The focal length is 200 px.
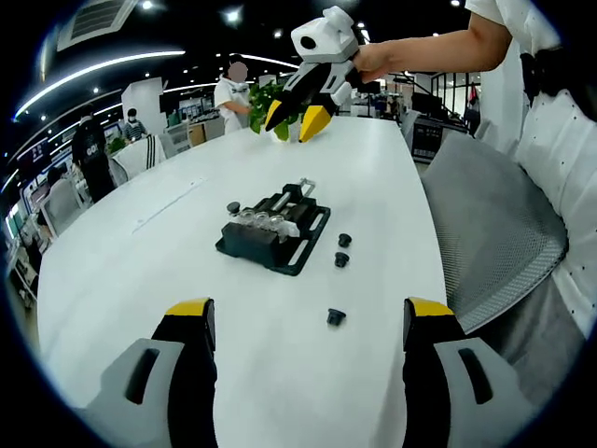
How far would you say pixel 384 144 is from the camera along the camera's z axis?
0.745m

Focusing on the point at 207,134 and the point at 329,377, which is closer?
the point at 329,377

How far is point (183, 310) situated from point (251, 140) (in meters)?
1.012

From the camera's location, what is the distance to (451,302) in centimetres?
18.2

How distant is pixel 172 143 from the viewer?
94.3 cm

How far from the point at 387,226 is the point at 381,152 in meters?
0.443

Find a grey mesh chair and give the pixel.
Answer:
[494, 233]

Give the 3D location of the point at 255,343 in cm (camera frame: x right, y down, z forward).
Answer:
(-4.9, 12.3, 15.8)

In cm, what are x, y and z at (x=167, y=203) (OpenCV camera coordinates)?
(-35.7, -3.5, 42.1)

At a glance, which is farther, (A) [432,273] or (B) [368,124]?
(B) [368,124]

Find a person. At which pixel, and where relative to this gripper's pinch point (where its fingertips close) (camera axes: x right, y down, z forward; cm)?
(229, 93), offset (-60.9, -103.2, 114.7)

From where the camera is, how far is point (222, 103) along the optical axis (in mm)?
1267

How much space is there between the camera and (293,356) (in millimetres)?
147

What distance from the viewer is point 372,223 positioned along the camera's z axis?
12.06 inches

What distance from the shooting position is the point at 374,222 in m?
0.308

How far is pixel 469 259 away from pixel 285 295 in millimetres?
247

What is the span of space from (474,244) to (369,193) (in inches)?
9.20

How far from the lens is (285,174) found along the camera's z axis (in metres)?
0.503
